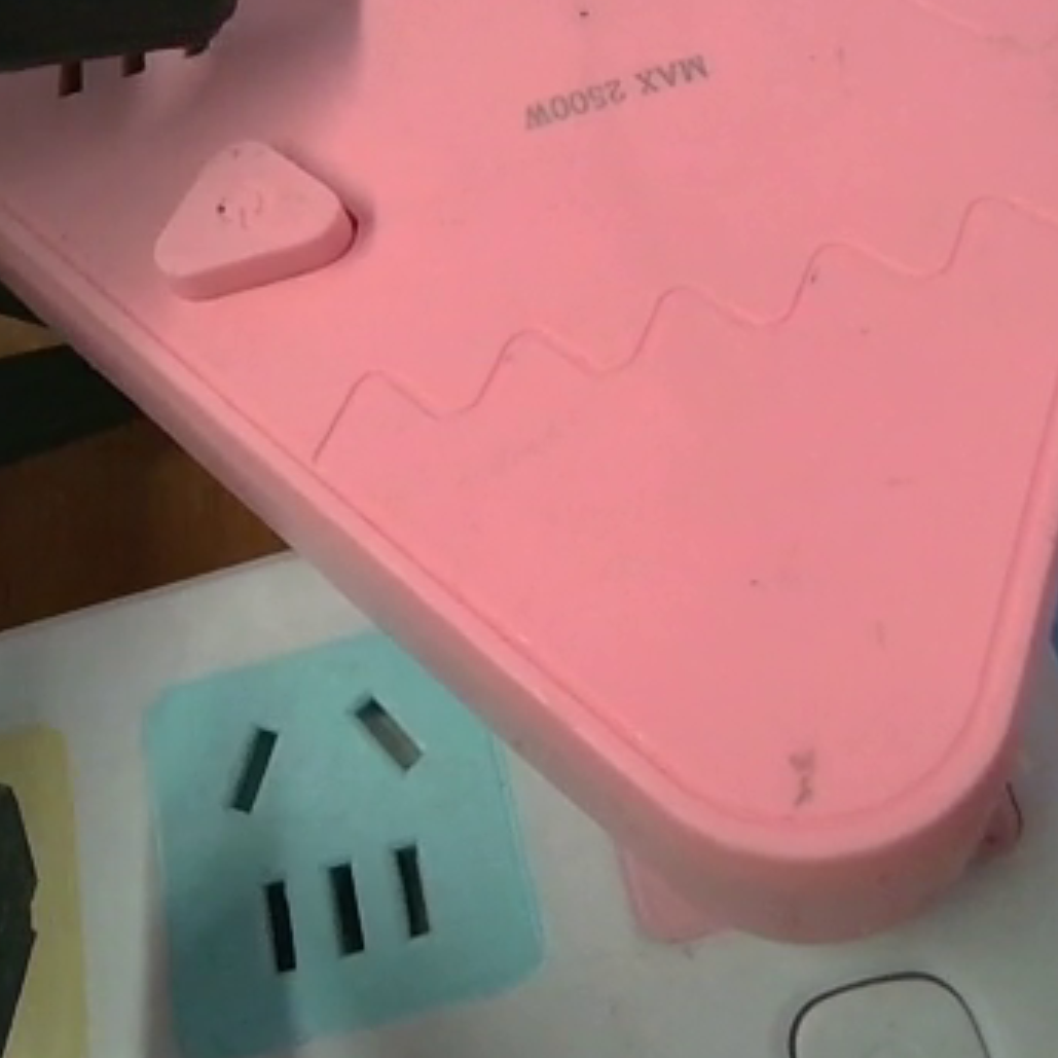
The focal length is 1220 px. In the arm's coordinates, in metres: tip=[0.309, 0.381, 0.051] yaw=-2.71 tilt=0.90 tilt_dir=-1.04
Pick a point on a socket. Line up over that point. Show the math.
Socket: pixel (337, 831)
Spot straight below the gripper: (584, 866)
Gap right in the picture ≈ -0.022 m
Gap up in the picture ≈ 0.004 m
Picture right, in the arm's axes = (cos(yaw), sin(yaw)) = (cos(-2.71), sin(-2.71)) = (-0.908, -0.418)
Picture up, in the arm's axes = (-sin(yaw), cos(yaw)) = (0.418, -0.908)
Move = gap right · picture right + gap up · picture up = -0.022 · (-0.908, -0.418) + 0.004 · (0.418, -0.908) = (0.022, 0.006) m
Goal = tip + move = (0.309, 0.381) + (0.022, 0.006) = (0.331, 0.387) m
Distance to move = √(0.022² + 0.006²) = 0.023 m
Lined up before the move (within 0.02 m)? 0.023 ≥ 0.02, so no
